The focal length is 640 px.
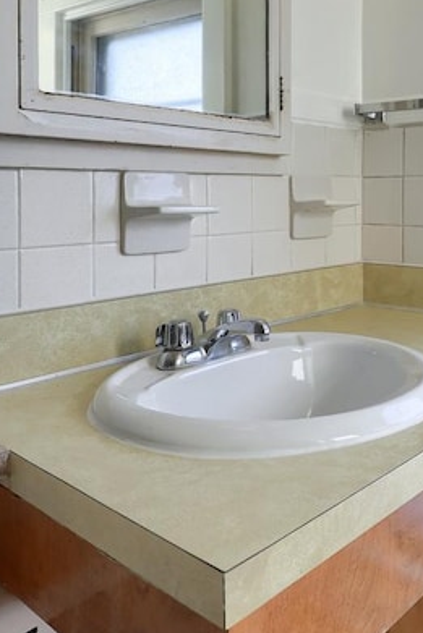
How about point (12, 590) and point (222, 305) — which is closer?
point (12, 590)

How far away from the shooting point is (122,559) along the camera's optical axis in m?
0.62

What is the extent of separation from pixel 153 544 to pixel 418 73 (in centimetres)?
121

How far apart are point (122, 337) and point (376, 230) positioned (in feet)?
2.37

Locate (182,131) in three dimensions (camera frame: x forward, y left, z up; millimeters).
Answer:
(1101, 48, 326)

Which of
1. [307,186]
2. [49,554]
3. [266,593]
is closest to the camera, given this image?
[266,593]

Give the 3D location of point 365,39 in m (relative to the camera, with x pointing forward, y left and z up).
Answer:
(1.47, -0.38, 0.69)

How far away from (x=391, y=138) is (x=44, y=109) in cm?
85

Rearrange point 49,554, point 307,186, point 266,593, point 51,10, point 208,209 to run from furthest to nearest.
point 307,186
point 208,209
point 51,10
point 49,554
point 266,593

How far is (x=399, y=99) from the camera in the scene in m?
1.41

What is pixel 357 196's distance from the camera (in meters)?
1.52

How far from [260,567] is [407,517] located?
251 millimetres

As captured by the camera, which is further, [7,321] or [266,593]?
[7,321]

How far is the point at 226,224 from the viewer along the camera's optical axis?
48.6 inches

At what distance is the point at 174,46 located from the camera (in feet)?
3.57

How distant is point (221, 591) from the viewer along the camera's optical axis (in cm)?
52

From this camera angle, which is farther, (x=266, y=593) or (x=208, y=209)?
(x=208, y=209)

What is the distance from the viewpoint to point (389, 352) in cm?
102

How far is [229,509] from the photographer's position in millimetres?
613

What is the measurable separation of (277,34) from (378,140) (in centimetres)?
40

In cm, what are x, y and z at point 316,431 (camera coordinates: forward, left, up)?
(72, -12, -12)

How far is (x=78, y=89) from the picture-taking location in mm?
972

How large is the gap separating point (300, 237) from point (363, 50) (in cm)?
53
